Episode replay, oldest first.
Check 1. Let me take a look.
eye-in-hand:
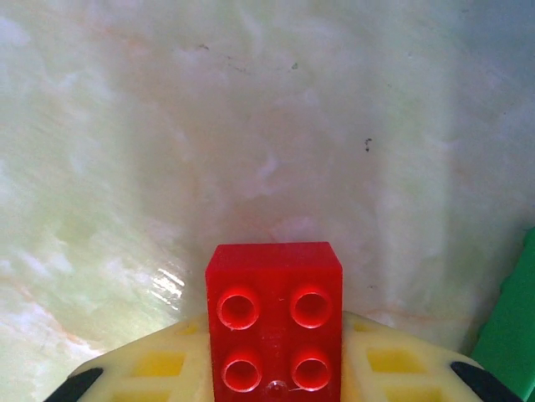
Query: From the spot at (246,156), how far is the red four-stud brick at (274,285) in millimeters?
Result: 37
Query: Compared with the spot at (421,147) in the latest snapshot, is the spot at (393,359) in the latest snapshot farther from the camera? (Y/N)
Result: N
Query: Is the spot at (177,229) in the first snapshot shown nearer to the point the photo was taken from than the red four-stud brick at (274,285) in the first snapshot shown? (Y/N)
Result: N
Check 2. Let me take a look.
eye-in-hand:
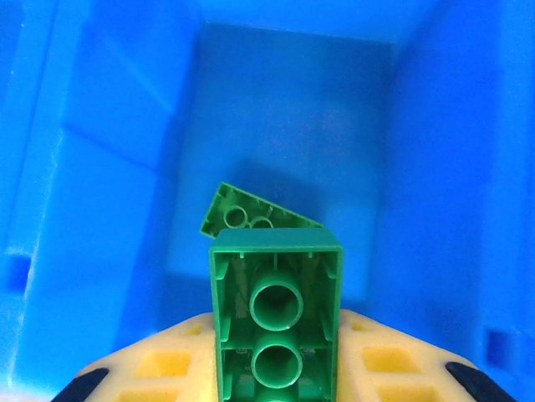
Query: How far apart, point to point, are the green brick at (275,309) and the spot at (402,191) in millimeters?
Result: 114
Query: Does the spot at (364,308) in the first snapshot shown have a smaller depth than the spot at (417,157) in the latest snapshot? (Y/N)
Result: Y
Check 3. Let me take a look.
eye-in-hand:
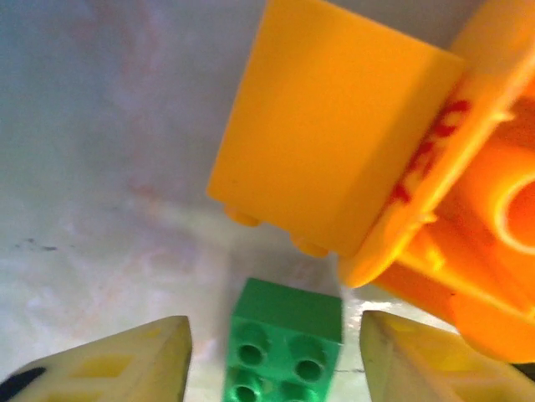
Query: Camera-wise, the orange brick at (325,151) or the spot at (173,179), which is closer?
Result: orange brick at (325,151)
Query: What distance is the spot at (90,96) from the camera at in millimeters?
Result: 96
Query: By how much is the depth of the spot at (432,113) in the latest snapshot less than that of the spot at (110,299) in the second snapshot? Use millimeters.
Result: 92
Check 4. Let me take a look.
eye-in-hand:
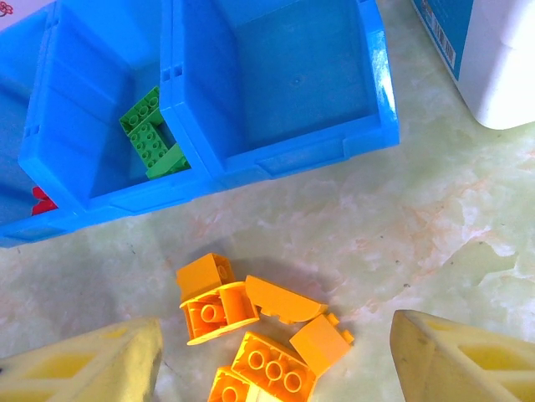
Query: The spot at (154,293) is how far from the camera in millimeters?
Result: 327
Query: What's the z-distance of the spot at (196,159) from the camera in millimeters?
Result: 267
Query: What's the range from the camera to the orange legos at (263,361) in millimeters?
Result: 247
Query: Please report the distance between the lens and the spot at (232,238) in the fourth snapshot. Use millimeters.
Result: 315
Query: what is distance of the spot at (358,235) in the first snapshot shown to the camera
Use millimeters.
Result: 96
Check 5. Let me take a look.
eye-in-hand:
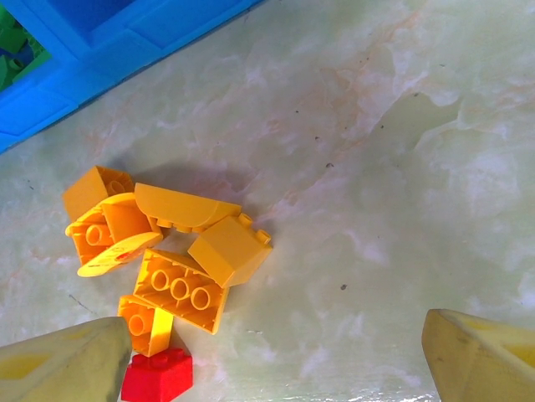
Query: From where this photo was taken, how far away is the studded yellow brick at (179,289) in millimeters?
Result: 205
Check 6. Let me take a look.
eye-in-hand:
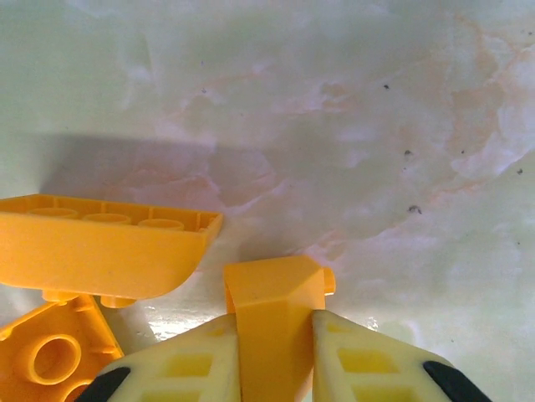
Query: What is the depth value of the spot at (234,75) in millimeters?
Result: 105
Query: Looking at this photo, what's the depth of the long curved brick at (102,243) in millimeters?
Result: 80
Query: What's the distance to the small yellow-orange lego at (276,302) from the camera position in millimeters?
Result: 79
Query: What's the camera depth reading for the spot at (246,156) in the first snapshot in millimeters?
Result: 92
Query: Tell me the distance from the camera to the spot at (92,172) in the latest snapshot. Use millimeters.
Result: 109
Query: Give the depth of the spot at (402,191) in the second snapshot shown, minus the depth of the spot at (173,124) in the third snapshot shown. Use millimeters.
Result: 77
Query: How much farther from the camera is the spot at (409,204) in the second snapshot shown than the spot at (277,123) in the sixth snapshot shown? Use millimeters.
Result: 52
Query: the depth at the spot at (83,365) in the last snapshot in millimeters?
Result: 101
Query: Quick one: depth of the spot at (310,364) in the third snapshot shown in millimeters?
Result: 91
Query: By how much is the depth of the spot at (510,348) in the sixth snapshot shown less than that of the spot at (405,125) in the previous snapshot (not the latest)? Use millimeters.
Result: 67
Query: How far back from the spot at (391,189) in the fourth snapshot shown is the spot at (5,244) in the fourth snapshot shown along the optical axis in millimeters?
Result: 106
